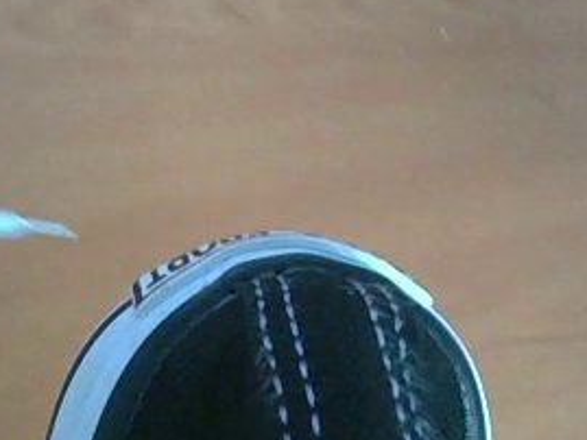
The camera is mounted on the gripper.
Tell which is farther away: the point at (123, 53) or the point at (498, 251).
The more distant is the point at (498, 251).
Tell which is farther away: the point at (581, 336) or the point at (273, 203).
The more distant is the point at (581, 336).
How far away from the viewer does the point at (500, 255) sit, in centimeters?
It's roughly 46.0 cm from the lens.
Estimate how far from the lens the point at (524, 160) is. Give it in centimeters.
Roughly 49.1 cm from the viewpoint.
